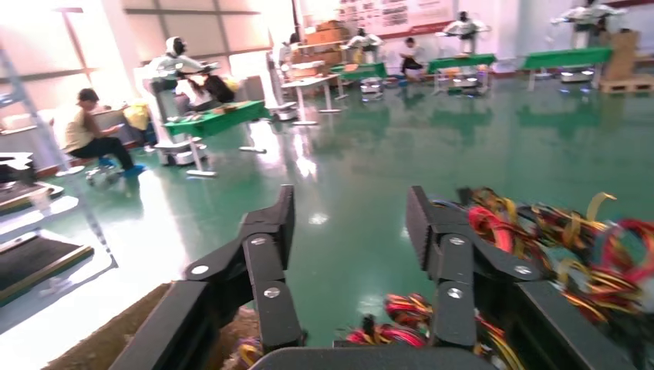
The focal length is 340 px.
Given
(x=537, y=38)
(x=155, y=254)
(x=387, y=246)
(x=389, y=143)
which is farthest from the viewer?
(x=537, y=38)

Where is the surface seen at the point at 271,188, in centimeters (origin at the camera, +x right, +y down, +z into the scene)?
(-61.4, -0.5, 355.9)

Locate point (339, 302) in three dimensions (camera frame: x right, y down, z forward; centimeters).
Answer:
(5.2, 61.2, 180.9)

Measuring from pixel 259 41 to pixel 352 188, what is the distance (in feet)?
26.470

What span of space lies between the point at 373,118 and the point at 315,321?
4.612 meters

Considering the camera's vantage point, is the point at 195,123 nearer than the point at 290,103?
Yes

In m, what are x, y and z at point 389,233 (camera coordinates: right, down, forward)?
(0.421, 0.315, 2.400)

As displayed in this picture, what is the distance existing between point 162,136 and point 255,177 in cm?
198.6

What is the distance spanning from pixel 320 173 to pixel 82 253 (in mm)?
2394

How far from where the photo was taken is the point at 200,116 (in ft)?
13.649

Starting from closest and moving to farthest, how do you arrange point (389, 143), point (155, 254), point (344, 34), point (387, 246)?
point (387, 246) → point (155, 254) → point (389, 143) → point (344, 34)

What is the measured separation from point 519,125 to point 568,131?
0.609m

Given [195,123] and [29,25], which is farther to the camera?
[29,25]

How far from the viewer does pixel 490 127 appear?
15.039ft

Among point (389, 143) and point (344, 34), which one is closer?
point (389, 143)

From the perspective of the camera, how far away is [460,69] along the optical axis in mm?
7164

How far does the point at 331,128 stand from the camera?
563.7cm

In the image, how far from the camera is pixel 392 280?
191.6 cm

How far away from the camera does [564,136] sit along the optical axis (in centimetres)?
390.6

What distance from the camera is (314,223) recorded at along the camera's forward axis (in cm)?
271.8

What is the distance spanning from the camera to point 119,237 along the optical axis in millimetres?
3057

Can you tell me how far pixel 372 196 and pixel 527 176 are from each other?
148.7 cm

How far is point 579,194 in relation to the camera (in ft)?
8.977
